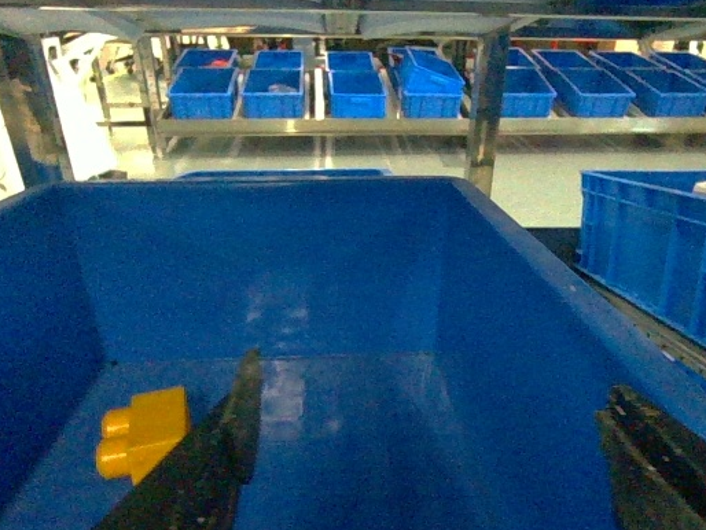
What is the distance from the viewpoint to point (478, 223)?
0.385 metres

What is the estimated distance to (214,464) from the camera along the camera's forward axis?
80mm

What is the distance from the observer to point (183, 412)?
1.246ft

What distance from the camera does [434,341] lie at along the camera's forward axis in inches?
20.20

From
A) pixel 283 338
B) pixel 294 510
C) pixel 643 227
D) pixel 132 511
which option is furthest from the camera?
pixel 643 227

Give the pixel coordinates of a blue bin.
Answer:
(502, 317)

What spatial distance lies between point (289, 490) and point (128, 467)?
0.106m

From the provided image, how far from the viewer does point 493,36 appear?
0.806 metres

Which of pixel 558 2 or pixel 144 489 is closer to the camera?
pixel 144 489

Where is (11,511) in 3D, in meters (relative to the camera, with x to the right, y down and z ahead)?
(-0.218, 0.158, 0.353)

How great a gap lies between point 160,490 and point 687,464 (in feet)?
0.235

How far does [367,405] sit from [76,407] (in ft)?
0.770

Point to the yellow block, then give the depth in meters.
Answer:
[142,431], 0.363 meters

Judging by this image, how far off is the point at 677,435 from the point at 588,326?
5.87 inches

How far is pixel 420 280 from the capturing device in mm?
498

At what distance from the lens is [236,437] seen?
0.089m

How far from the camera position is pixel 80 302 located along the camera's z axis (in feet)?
1.554

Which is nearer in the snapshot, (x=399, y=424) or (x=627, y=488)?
(x=627, y=488)

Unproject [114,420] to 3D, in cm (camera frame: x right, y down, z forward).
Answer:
(-16.3, 10.7, 37.9)
